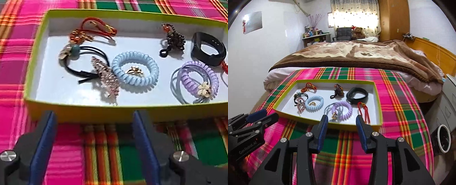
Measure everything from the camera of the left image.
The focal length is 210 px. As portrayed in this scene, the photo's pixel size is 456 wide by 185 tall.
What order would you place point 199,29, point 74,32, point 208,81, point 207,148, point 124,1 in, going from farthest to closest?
1. point 124,1
2. point 199,29
3. point 74,32
4. point 208,81
5. point 207,148

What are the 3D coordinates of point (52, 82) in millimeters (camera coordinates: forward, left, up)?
(218, 65, 9)

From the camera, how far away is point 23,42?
0.253m

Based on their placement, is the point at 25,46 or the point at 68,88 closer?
the point at 68,88

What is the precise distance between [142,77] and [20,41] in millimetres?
161

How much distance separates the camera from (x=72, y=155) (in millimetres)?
175

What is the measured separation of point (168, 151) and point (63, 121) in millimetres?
123

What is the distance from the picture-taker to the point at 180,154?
84 mm

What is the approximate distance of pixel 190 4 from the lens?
0.382m

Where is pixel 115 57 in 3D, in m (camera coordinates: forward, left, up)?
(0.244, -0.002, 0.041)

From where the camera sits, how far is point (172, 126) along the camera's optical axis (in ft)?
0.681

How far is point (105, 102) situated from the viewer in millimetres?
213

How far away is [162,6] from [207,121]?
238 millimetres

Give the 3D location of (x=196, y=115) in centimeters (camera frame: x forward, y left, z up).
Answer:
(20.6, -8.3, -2.5)

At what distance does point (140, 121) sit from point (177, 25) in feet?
0.744

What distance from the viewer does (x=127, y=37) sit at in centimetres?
28.3

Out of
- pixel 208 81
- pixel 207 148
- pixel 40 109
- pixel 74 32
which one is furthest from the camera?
pixel 74 32

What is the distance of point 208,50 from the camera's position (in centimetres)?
29.2

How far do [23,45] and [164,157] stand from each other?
9.02 inches

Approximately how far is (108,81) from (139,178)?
0.340 ft

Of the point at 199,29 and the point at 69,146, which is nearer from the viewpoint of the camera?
the point at 69,146

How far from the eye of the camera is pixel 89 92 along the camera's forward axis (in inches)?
8.57
